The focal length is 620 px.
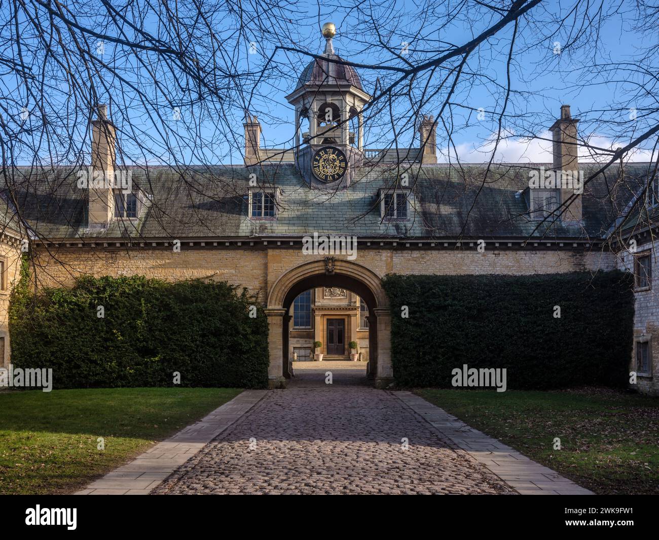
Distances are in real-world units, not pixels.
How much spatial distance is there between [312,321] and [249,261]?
2390cm

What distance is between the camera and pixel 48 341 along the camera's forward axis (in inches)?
875

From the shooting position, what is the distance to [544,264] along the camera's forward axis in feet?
76.5

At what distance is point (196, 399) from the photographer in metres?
17.5

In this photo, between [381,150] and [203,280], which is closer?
[381,150]

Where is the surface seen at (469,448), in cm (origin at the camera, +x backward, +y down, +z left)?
(-977, 282, -221)

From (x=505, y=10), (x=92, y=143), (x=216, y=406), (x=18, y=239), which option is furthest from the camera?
(x=18, y=239)

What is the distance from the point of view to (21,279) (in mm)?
22156

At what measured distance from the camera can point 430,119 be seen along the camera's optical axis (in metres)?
6.75

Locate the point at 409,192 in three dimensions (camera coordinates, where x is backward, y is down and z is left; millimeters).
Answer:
(-6719, -840, -873)

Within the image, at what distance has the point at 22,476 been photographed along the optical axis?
7477mm

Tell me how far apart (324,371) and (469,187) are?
28.2m

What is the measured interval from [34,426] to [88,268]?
40.9 ft

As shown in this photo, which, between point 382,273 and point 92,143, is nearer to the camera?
point 92,143

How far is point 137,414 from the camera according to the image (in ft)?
45.1

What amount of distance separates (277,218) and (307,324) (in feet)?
78.6

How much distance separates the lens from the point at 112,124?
5.75m

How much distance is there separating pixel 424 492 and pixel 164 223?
18110 millimetres

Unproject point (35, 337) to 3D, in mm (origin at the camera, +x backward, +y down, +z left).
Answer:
(-22172, 2408, 10549)

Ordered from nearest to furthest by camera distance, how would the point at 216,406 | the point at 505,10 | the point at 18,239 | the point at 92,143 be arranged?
the point at 505,10, the point at 92,143, the point at 216,406, the point at 18,239

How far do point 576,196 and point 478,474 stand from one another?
3698 millimetres

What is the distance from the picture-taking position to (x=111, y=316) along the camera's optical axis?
22234mm
